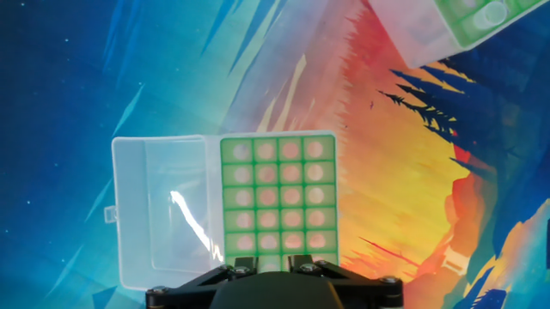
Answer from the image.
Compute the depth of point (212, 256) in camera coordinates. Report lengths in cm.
42.3 cm

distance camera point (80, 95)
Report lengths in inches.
16.3 in

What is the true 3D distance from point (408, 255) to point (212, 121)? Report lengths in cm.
25.6 cm

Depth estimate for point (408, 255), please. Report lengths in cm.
42.2 cm

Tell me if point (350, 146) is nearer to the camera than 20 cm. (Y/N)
N

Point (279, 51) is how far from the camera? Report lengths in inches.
16.0 in

